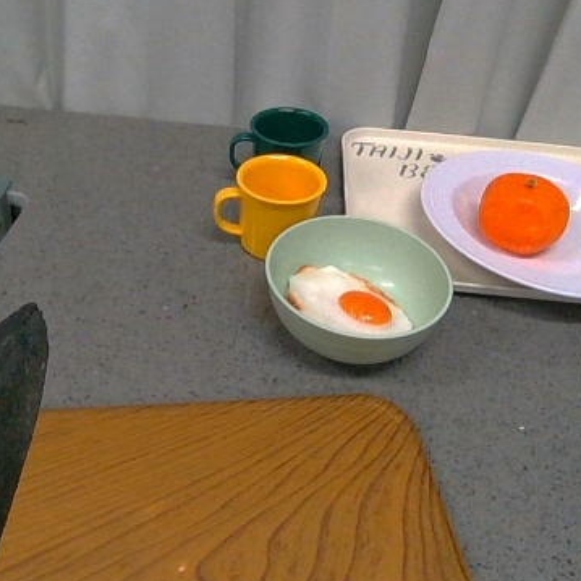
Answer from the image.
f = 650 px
Q1. How far is the wooden board at (x=296, y=491) displaced vertically from the end effector's aim, in the end effector frame?
A1. 25.6 cm down

Q2. Along the gripper's forward direction, how far do the fingertips have left to the wooden board at (x=296, y=491)?
A2. 16.0 cm

